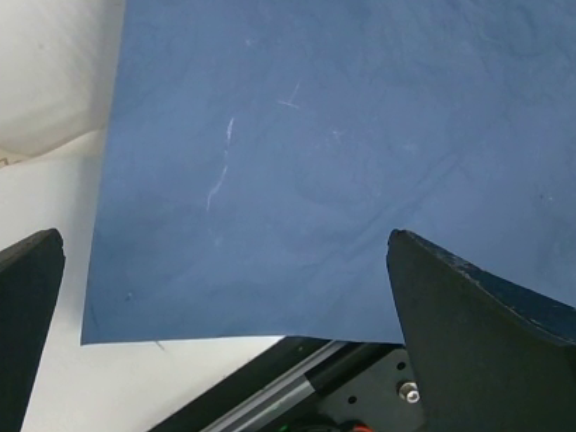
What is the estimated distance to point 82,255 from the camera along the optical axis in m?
0.30

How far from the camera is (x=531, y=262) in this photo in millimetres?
390

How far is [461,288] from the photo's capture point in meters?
0.11

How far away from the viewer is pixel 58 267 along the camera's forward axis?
14.1cm

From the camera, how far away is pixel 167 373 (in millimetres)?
346

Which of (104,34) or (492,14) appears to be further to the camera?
(492,14)

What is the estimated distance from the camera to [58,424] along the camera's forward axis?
337mm

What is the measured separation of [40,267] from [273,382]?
27.2 centimetres

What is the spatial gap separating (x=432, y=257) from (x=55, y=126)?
224 mm

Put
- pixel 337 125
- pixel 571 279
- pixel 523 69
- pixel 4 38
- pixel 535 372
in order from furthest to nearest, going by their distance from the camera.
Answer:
pixel 571 279 > pixel 523 69 > pixel 337 125 > pixel 4 38 > pixel 535 372

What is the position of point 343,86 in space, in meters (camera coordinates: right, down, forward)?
(0.031, -0.073, 0.309)

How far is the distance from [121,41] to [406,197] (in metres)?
0.19

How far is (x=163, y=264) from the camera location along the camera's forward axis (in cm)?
31.1

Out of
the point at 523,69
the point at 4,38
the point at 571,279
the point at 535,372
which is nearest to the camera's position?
the point at 535,372

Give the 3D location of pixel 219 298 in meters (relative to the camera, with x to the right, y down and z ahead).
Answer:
(-0.041, 0.049, 0.331)

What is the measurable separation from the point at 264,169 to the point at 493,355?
0.742 ft

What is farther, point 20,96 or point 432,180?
point 432,180

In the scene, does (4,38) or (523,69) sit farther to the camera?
(523,69)

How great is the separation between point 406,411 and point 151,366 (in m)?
0.18

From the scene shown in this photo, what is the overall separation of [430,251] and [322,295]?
0.23 m

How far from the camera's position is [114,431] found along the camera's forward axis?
0.35m

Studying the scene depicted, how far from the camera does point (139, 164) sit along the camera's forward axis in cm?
28.5

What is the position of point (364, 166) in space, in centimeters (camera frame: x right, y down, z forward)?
(4.4, -3.0, 33.0)
